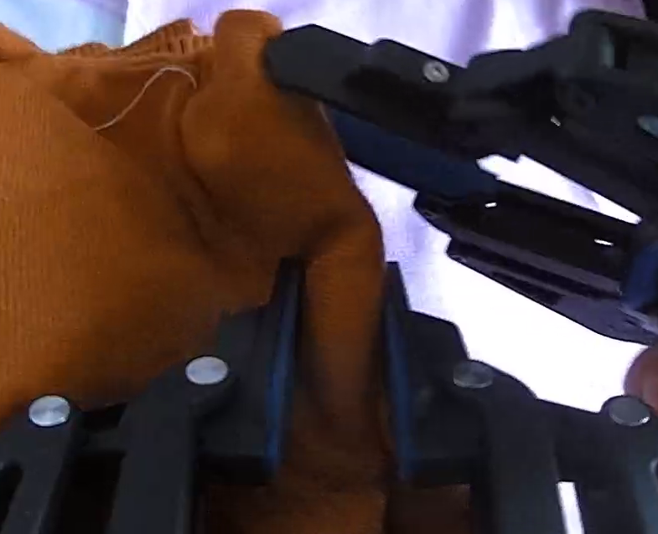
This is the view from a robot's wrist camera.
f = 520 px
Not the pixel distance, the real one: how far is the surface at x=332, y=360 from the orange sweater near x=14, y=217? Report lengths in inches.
~3 inches
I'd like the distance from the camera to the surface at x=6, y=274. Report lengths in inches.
~4 inches
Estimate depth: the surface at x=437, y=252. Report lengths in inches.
~8 inches
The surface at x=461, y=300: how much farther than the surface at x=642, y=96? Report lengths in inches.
~5 inches
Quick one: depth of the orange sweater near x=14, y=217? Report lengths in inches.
~4 inches
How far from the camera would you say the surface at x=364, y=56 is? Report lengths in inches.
~4 inches
